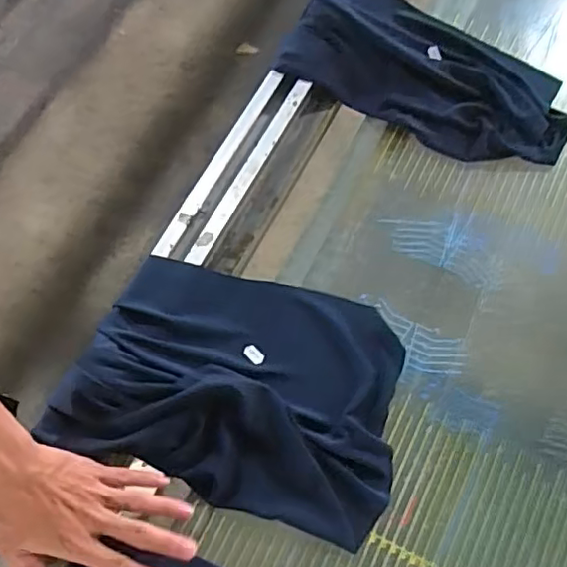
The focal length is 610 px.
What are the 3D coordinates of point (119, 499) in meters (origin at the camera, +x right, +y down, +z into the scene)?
(-0.143, 0.189, 0.521)

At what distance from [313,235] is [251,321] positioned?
12.7 cm

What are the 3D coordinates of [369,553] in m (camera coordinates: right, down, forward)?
(0.080, 0.250, 0.558)

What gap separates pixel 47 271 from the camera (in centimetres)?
148.8

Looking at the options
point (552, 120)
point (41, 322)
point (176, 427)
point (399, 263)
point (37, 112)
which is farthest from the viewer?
point (37, 112)

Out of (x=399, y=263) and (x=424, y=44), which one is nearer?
(x=399, y=263)

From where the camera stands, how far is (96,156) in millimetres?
1624

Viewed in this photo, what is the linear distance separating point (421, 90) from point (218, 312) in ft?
1.219

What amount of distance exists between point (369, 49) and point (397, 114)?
8.8cm

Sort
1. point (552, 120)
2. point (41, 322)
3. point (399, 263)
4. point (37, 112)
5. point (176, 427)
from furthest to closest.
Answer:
point (37, 112) > point (41, 322) > point (552, 120) > point (399, 263) > point (176, 427)

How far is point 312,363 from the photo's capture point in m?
0.619

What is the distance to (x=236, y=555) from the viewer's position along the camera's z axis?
0.548 metres

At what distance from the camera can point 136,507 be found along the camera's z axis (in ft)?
1.714

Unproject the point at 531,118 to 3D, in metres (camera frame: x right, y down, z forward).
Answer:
(0.299, -0.199, 0.751)

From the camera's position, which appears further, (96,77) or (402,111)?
(96,77)

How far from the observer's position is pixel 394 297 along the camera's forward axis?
2.154 ft

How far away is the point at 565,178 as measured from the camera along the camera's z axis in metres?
0.745

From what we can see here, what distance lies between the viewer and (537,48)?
826 mm

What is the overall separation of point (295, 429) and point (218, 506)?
102mm

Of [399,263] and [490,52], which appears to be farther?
[490,52]

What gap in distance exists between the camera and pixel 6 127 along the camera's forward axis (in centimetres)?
178.7

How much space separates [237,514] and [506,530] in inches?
10.20

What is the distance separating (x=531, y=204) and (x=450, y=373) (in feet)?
0.770
